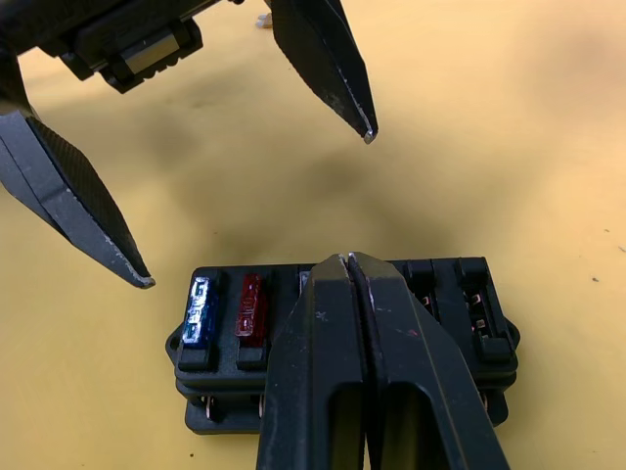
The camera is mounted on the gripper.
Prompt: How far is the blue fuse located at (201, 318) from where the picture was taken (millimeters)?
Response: About 112 mm

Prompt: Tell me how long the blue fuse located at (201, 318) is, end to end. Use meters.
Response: About 0.022 m

